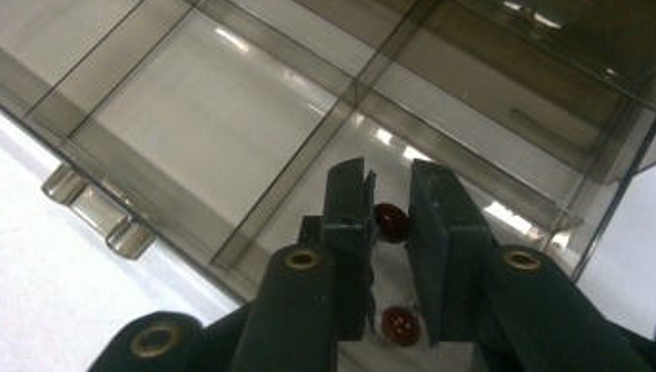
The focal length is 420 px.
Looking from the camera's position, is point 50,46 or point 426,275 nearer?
point 426,275

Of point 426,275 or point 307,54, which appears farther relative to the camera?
point 307,54

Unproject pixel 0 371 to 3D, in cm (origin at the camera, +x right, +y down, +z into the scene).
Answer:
(-9.1, 5.1, 12.0)

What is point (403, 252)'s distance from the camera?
0.12m

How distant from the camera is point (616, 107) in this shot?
0.13 meters

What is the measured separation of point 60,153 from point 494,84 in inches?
5.12

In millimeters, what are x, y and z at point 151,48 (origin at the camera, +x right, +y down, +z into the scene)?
(-63, -49, 149)

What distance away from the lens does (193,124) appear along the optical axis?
14.0 centimetres

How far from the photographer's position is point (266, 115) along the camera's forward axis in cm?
13.9

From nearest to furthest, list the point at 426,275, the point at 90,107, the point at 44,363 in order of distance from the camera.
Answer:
1. the point at 426,275
2. the point at 44,363
3. the point at 90,107

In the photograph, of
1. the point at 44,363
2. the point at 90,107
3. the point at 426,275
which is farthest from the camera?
the point at 90,107

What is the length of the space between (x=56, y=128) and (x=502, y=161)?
14.8 centimetres

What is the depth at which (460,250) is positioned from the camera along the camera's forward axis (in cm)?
6.8

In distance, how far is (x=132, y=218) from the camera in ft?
0.37

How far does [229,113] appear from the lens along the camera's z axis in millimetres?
140

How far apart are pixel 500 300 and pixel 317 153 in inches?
3.31

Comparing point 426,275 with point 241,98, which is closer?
point 426,275

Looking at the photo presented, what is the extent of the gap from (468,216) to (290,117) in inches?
3.24

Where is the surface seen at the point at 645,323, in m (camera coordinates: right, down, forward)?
(0.091, 0.039, 0.115)

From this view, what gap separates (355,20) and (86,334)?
13.1 centimetres

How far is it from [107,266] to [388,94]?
0.10 m

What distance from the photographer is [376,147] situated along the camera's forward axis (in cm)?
13.4

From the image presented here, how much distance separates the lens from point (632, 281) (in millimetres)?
118
